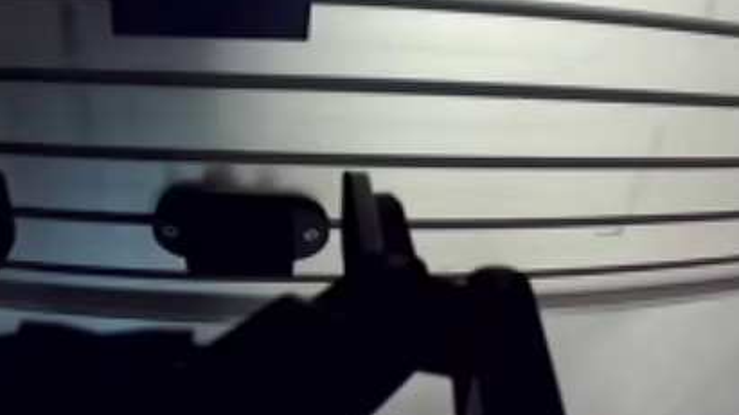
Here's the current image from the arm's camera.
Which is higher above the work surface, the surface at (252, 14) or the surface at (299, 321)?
the surface at (299, 321)

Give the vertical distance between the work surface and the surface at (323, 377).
23.9 centimetres

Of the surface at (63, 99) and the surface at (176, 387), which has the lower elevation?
the surface at (63, 99)

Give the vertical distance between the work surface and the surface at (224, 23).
7.0 centimetres

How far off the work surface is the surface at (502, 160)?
0.0 centimetres

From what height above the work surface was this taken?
29.7 centimetres

